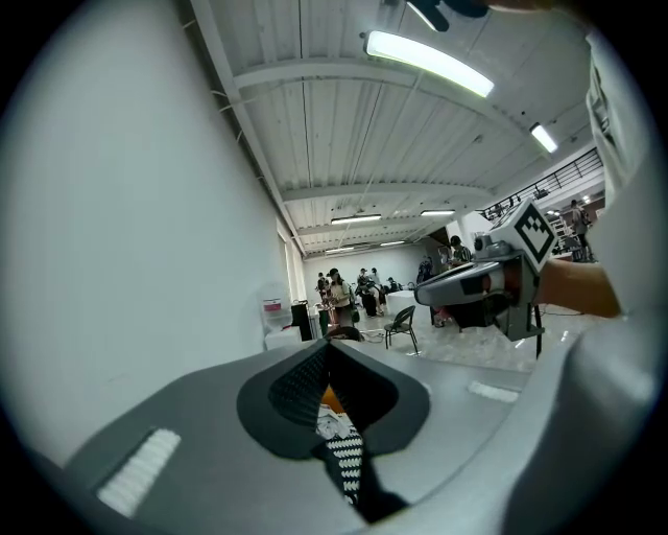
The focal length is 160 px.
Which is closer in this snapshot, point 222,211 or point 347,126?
point 222,211

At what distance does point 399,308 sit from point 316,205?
3.196 meters

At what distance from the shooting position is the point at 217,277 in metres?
0.851

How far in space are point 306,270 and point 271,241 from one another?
221.3 cm

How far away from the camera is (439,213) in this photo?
3627 millimetres

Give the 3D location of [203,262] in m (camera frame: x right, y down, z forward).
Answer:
(-0.720, -0.013, 0.732)

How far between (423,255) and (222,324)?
5153mm

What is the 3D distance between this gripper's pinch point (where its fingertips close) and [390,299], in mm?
4320

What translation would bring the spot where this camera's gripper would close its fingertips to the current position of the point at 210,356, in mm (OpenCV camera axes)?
(-631, 415, 505)

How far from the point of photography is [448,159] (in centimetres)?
210.0

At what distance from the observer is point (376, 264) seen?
4.555 metres

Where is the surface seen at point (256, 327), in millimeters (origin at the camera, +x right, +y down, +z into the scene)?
(-666, 546, 1244)

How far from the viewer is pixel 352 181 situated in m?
2.617

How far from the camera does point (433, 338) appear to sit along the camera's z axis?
236.4 centimetres

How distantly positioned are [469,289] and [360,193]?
290.2 centimetres

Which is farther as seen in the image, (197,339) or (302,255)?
(302,255)

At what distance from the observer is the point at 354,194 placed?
2.700 m

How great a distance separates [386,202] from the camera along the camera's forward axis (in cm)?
345.1

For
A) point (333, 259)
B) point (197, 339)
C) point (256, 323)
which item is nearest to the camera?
point (197, 339)

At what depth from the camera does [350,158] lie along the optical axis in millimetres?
2051

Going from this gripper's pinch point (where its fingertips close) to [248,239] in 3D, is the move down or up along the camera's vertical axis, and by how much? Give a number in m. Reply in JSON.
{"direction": "up", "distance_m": 0.307}

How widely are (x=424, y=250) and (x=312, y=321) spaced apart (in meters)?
4.170

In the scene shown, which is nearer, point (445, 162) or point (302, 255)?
point (445, 162)

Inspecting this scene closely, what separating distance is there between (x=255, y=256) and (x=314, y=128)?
1613 millimetres

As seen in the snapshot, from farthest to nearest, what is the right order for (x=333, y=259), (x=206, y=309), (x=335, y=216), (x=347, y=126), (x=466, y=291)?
(x=333, y=259), (x=335, y=216), (x=347, y=126), (x=206, y=309), (x=466, y=291)

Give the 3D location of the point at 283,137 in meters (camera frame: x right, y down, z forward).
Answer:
(-0.579, -1.509, 1.512)

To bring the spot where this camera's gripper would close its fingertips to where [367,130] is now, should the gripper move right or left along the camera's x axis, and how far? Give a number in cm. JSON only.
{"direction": "right", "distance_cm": 42.9}
